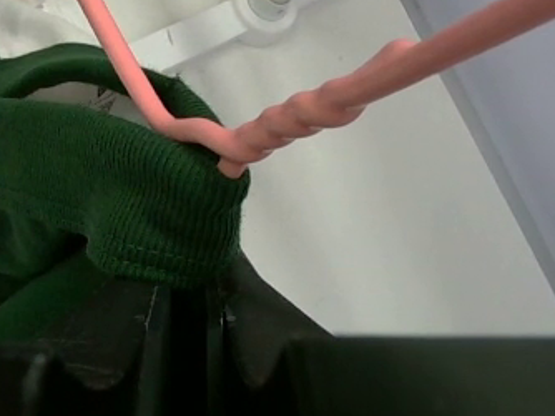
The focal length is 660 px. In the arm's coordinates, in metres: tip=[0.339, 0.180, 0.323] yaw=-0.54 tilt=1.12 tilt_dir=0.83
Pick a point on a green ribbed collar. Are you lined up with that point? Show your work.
Green ribbed collar: at (95, 182)
Where the gripper would land if lowered vertically: (13, 273)
Offset right in the image: about -0.027 m, after correcting for the viewing angle (in raw pixels, the point is right of the landing spot)
Offset up in the image: about 0.007 m
Image right, in the arm's axes = (cos(yaw), sin(yaw)) = (cos(-0.54), sin(-0.54)) = (0.858, -0.514)
Image up, in the arm's axes = (-sin(yaw), cos(yaw)) = (0.514, 0.858)
Move = offset right * image right + offset up * image up = -0.027 * (0.858, -0.514) + 0.007 * (0.514, 0.858) = (-0.020, 0.020) m
Target = tip + move = (0.339, 0.180) + (-0.020, 0.020) = (0.319, 0.200) m
Distance to move = sqrt((-0.020)^2 + 0.020^2) = 0.028 m
Lined up (within 0.02 m)? 0.028 >= 0.02, so no
